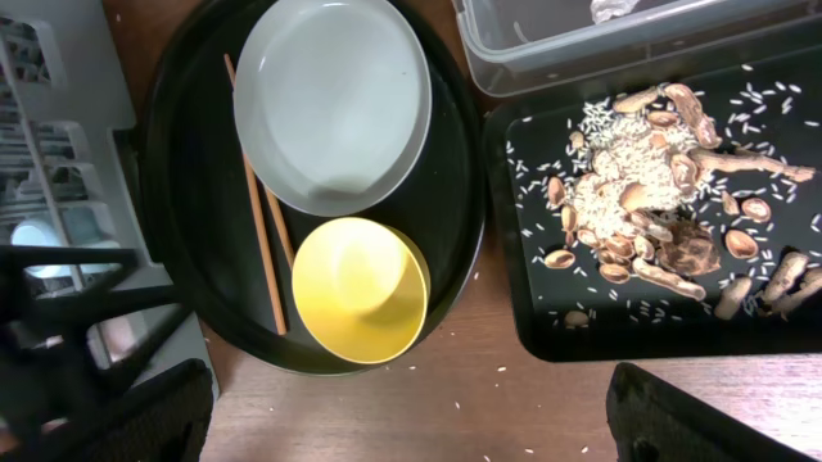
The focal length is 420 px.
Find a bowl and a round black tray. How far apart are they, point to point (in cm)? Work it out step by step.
Bowl: pixel (361, 280), depth ≈ 37.7 cm
Round black tray: pixel (193, 180), depth ≈ 43.4 cm
Gap across the image ≈ 20.7 cm
Depth gap = 43.4 − 37.7 = 5.7 cm
Total distance = √(gap across the image² + depth gap²) = √(20.7² + 5.7²) = 21.5 cm
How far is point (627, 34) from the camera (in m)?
0.243
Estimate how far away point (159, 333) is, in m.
0.237
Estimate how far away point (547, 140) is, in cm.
30.9
